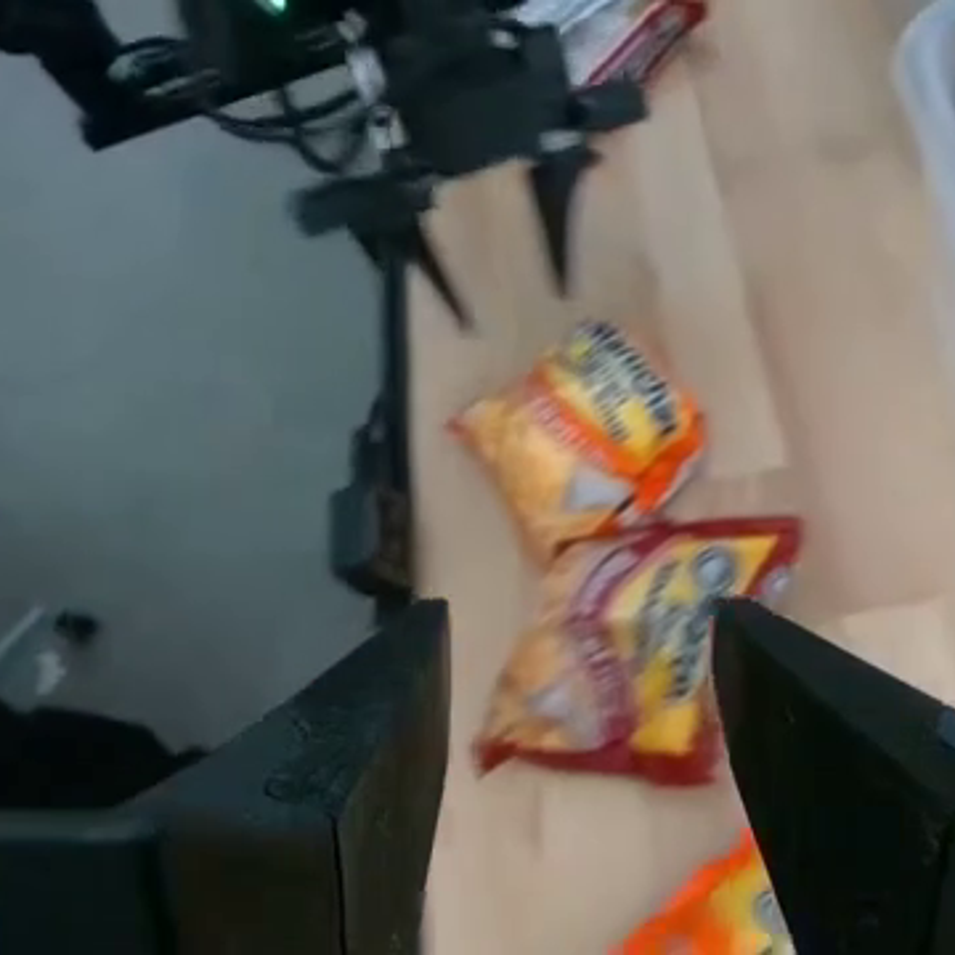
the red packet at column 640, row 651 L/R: Right
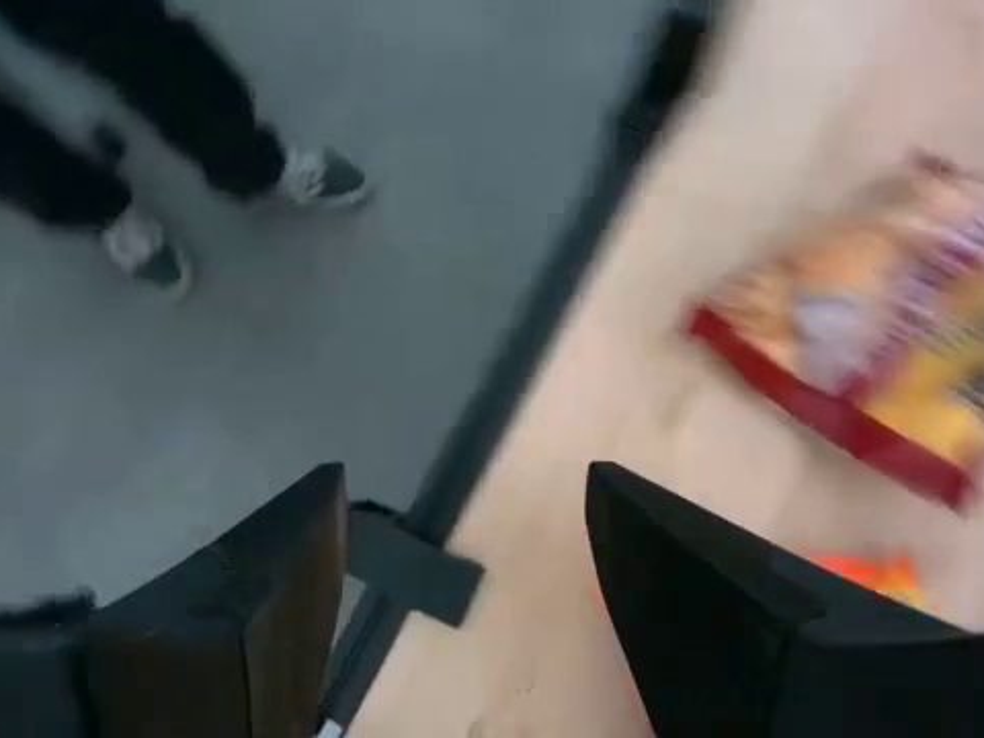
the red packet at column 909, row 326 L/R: Right
